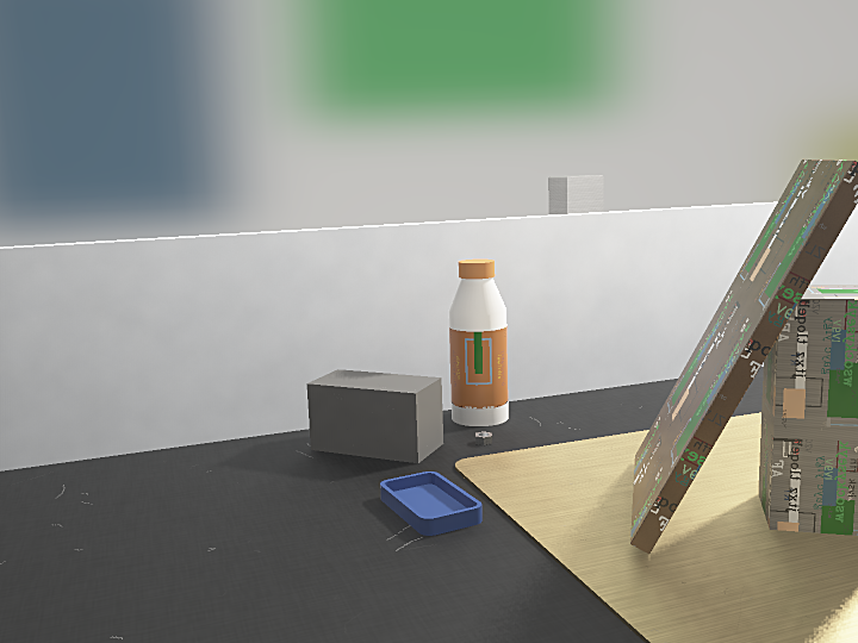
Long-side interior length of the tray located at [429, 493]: 6.5 centimetres
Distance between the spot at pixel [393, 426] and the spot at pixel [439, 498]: 9.0 centimetres
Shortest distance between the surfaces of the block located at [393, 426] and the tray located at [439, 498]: 4.6 centimetres
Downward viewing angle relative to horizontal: 11°
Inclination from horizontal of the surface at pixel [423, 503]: 0°
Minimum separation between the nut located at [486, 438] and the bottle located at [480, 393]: 3.4 centimetres
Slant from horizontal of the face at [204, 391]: 90°
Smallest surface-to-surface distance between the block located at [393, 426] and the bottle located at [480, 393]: 4.8 centimetres
